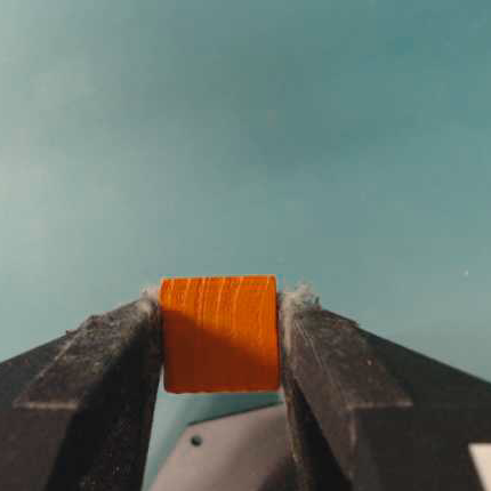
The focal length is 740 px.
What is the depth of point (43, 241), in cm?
33.5
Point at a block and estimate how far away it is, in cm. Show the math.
Position in the image: (219, 320)
Opposite edges: (218, 278), (221, 391)
Size in pixels = √((221 − 218)² + (391 − 278)²) = 113 px
Physical size ≈ 2.4 cm
Distance = focal length × physical size / size in pixels = 740 × 2.4 / 113 = 15.7 cm
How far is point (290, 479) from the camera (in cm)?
32.0
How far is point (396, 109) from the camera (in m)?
0.318
